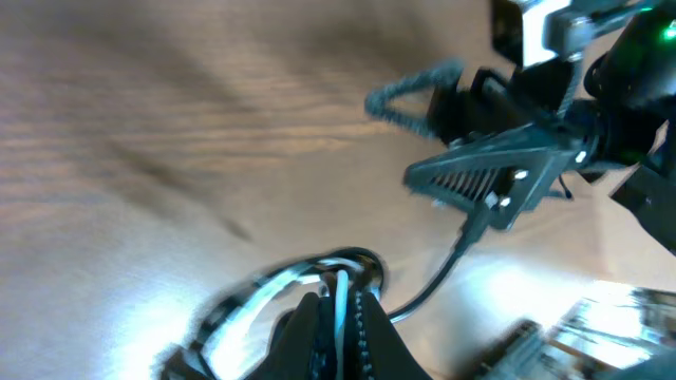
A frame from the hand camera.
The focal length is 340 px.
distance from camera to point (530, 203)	20.2 centimeters
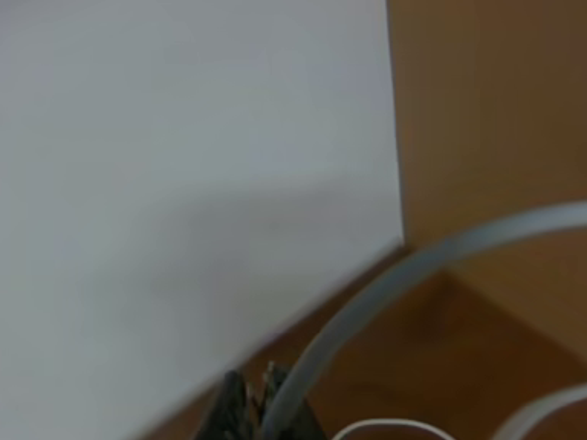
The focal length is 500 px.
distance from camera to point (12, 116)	25.4 centimeters
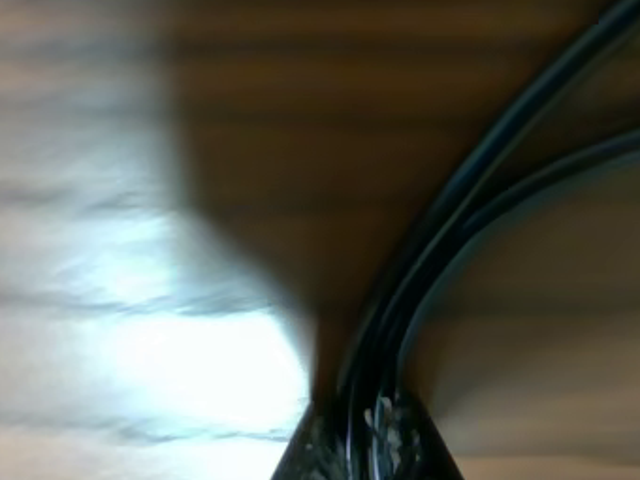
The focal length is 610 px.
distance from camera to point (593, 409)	9.8 centimeters
